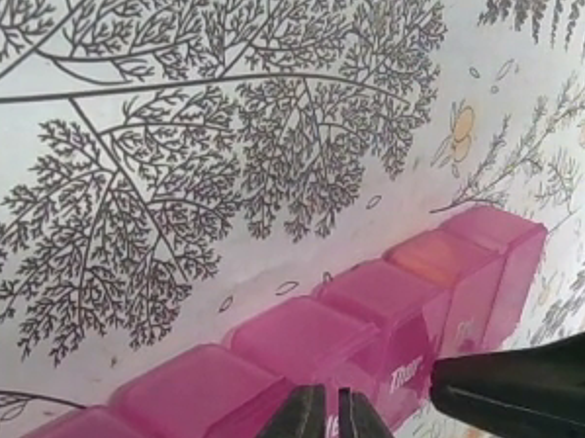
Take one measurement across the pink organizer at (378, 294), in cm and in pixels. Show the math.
Real size: about 3.3 cm
Edge pixels: (367, 263), (428, 379)
Apparent size = sqrt((428 - 367)^2 + (379 - 263)^2) = 131 px
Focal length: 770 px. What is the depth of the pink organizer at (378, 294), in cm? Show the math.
Depth = focal length * real size / apparent size = 770 * 3.3 / 131 = 19.4 cm
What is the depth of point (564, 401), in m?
0.170
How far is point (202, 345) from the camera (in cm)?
15.5
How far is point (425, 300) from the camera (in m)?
0.182
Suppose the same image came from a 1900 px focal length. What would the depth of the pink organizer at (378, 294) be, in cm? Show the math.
Depth = focal length * real size / apparent size = 1900 * 3.3 / 131 = 47.9 cm
